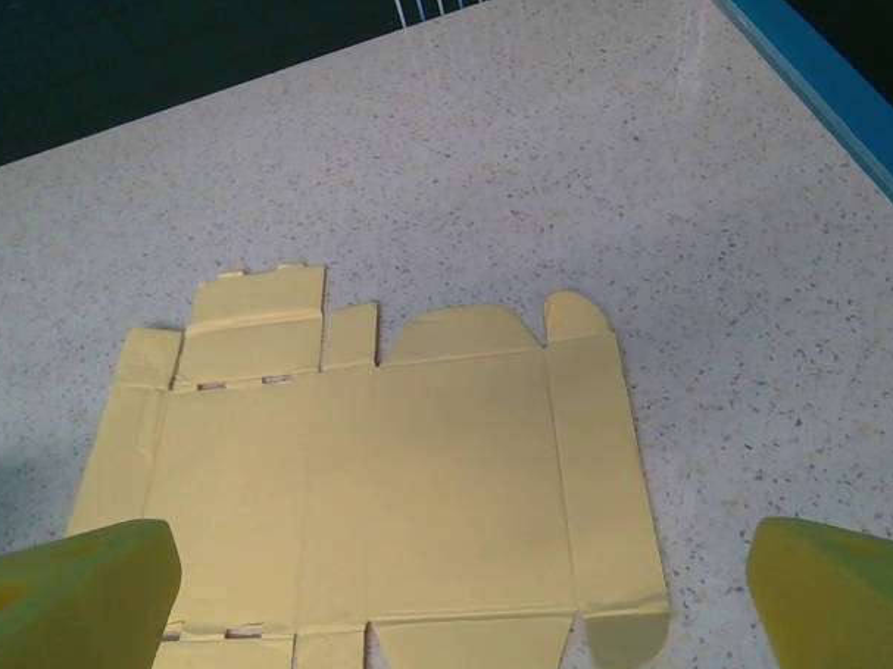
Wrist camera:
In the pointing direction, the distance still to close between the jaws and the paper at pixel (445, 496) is 169 millimetres.
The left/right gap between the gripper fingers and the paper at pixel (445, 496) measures 6 millimetres left.
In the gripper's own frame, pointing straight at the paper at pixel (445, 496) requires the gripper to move down.
